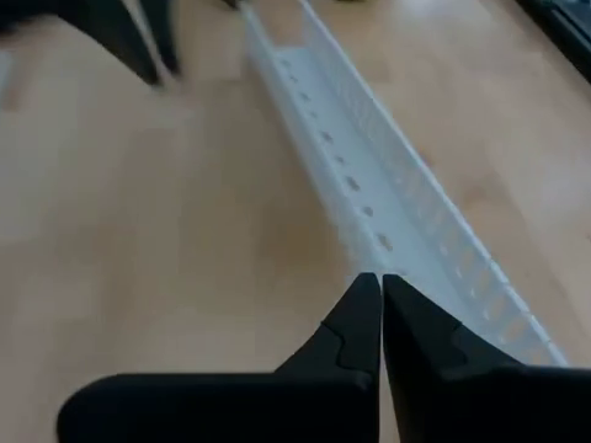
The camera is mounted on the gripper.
Find the distance between the point at <514, 35> and the camera. (in inches)
=> 15
How far do you reckon the point at <436, 271> is from the point at <260, 112> in inches?
=> 7
checking depth order, the point at <76, 320> or the point at <260, 112> nearer the camera?
=> point at <76, 320>
How far away from the viewer does the point at <436, 271> sit in inches?
=> 9
What's the distance to the point at <291, 44> from the camera position in inches?
=> 15
